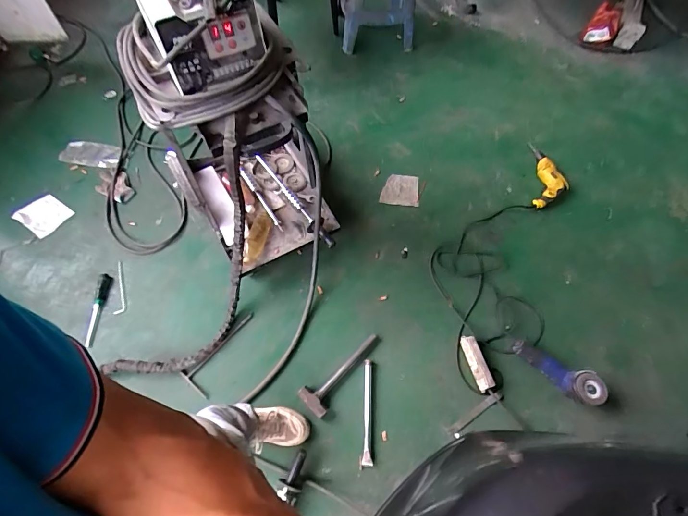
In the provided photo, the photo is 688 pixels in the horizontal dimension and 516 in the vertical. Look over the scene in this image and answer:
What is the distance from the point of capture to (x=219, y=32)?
88.9 cm

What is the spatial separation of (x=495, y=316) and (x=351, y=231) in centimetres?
63.5

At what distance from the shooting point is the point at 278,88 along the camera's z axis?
999 millimetres

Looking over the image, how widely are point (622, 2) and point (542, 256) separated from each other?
160.9 cm

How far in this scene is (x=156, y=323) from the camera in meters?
1.426

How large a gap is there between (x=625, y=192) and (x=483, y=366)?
39.07 inches

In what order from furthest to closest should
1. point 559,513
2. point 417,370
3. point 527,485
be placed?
point 417,370
point 527,485
point 559,513

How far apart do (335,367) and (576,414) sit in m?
0.823

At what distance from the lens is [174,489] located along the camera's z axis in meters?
0.276

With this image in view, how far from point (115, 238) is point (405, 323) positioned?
1.222 m

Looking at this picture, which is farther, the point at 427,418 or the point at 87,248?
the point at 87,248

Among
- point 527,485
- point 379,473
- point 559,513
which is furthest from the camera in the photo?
point 379,473

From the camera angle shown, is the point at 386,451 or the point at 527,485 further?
the point at 386,451

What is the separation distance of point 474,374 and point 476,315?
8.13 inches

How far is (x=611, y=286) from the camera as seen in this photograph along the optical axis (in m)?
1.476

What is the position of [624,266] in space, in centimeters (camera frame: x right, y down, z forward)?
(110.8, 3.3, 150.3)

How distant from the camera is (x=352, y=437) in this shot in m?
1.201

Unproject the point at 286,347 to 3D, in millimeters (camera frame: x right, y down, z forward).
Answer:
(-200, 308, 1318)

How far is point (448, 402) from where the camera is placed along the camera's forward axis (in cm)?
128.0

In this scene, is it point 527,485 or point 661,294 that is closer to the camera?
point 527,485

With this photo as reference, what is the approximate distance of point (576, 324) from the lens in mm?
1378

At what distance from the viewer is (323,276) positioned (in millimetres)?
1514

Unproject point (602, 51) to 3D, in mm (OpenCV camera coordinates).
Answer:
(1403, -1121, 2069)
